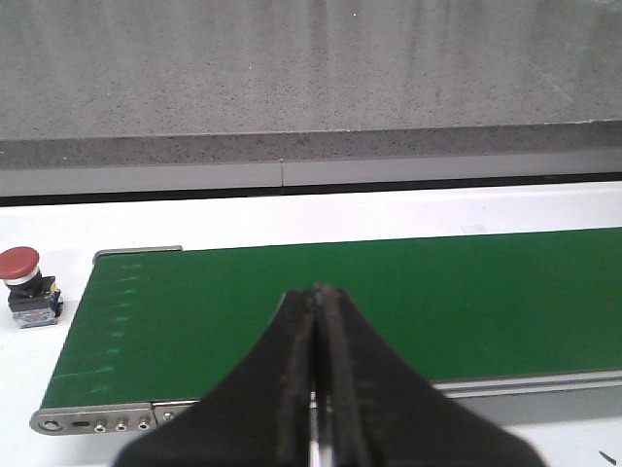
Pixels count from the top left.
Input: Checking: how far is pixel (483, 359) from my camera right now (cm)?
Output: Roughly 35.6 cm
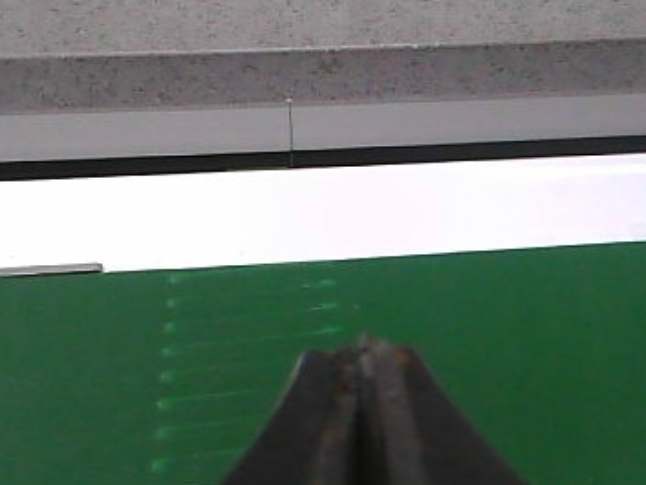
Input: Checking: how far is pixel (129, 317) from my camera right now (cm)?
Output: Roughly 42.8 cm
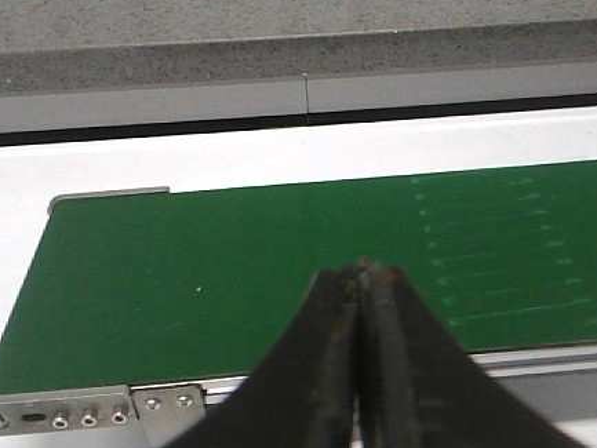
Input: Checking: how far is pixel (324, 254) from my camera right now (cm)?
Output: Roughly 41.7 cm
